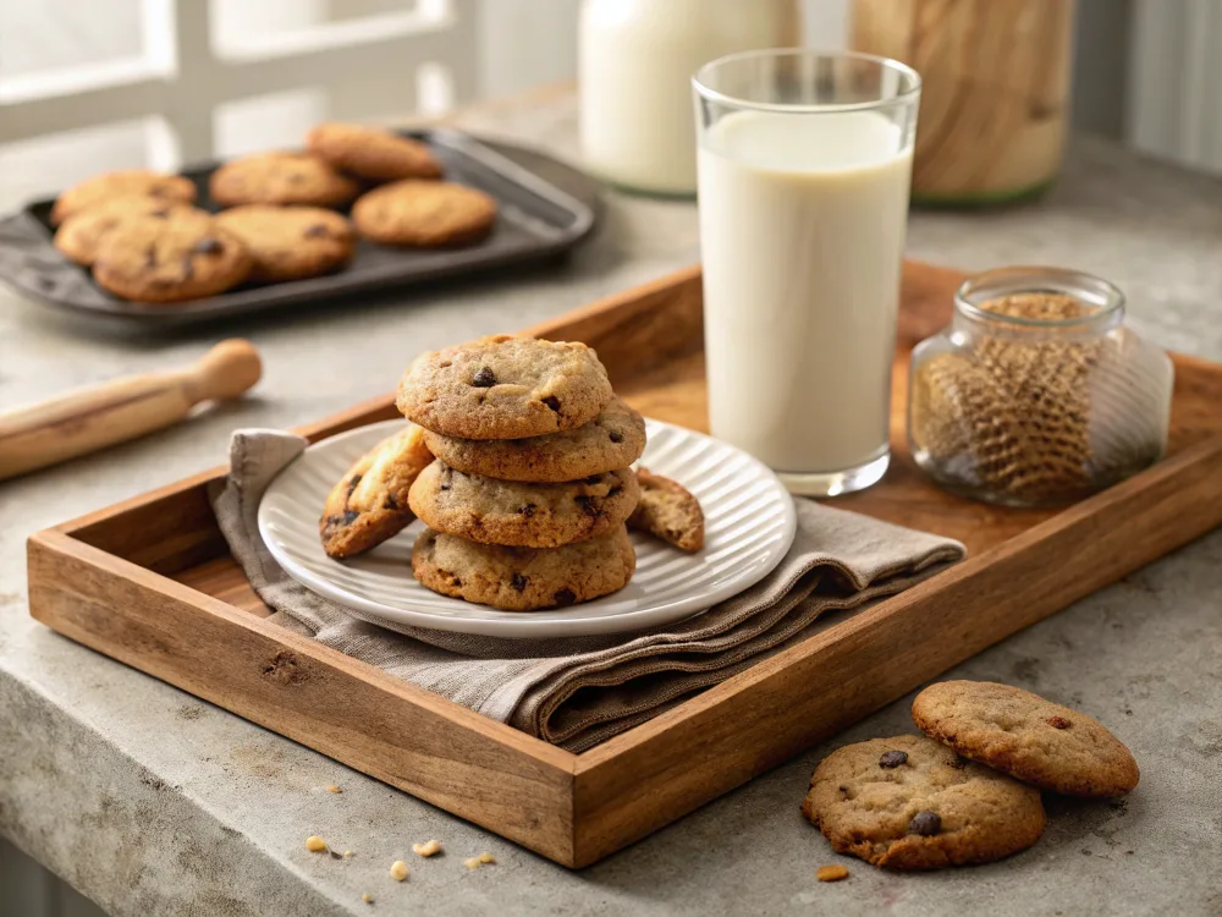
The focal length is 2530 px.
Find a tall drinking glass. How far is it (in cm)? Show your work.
Position in the image: (803, 254)
Edge pixels: (803, 53), (807, 493)
Size in the image = sqrt((807 - 803)**2 + (493 - 53)**2) = 440 px
True size ~ 15.1 cm
Distance from the camera = focal length * true size / size in the image = 2530 * 15.1 / 440 = 86.8 cm
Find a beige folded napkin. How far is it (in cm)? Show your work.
Position in the image: (609, 663)
Edge pixels: (254, 589), (957, 559)
Size in the image = sqrt((957 - 254)**2 + (589 - 559)**2) = 704 px
True size ~ 21.1 cm
Distance from the camera = focal length * true size / size in the image = 2530 * 21.1 / 704 = 75.8 cm
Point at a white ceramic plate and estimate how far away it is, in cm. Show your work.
Position in the image: (633, 608)
Edge pixels: (270, 549), (791, 538)
Size in the image = sqrt((791 - 270)**2 + (549 - 538)**2) = 521 px
True size ~ 16.5 cm
Distance from the camera = focal length * true size / size in the image = 2530 * 16.5 / 521 = 80.1 cm
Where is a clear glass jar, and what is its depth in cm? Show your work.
Position in the image: (1038, 390)
Edge pixels: (908, 410), (1172, 371)
Size in the image = sqrt((1172 - 908)**2 + (410 - 371)**2) = 267 px
True size ~ 9.1 cm
Distance from the camera = focal length * true size / size in the image = 2530 * 9.1 / 267 = 86.2 cm
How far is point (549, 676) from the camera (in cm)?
71.8
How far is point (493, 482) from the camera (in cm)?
75.4
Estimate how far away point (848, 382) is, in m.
0.88
